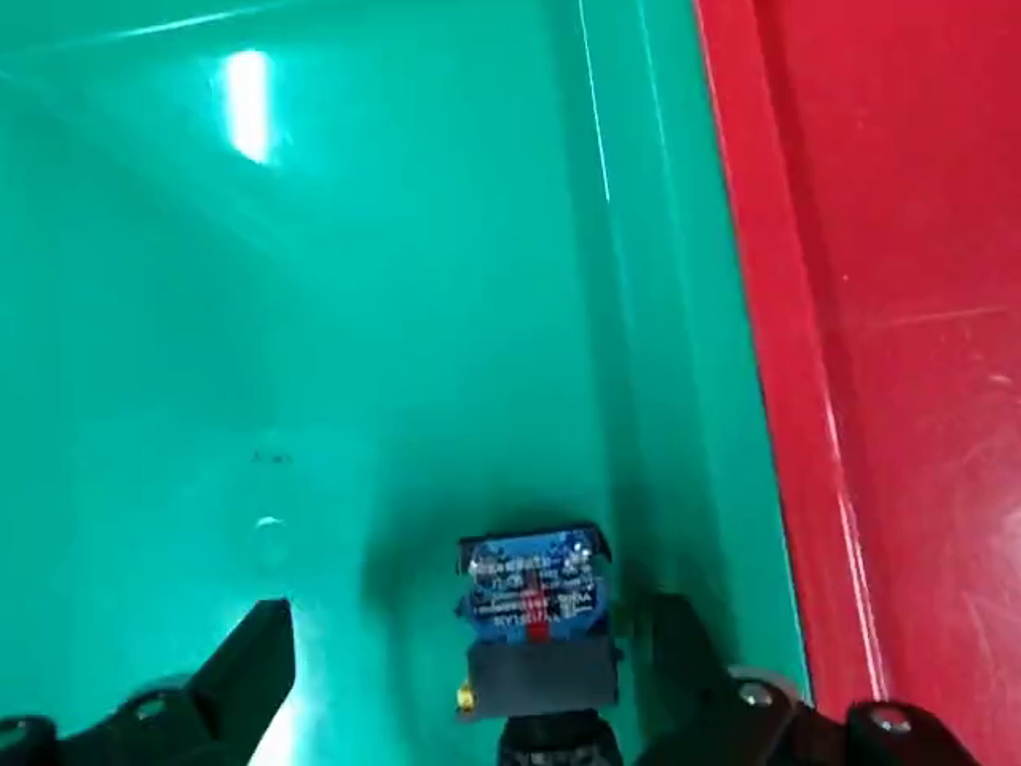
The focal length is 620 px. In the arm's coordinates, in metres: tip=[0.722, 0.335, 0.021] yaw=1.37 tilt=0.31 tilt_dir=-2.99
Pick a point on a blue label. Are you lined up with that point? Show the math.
Blue label: pixel (535, 613)
Where the gripper would land: (478, 602)
Gap right in the image ≈ 0.015 m
Gap up in the image ≈ 0.000 m
Image right, in the arm's axes = (cos(yaw), sin(yaw)) = (cos(1.37), sin(1.37)) = (0.199, 0.980)
Image up, in the arm's axes = (-sin(yaw), cos(yaw)) = (-0.980, 0.199)
Move = gap right · image right + gap up · image up = 0.015 · (0.199, 0.980) + 0.000 · (-0.980, 0.199) = (0.003, 0.015) m
New position = tip + move = (0.722, 0.335) + (0.003, 0.015) = (0.725, 0.350) m
Distance to move = √(0.003² + 0.015²) = 0.015 m
Lined up (within 0.02 m)? 0.015 < 0.02, so yes
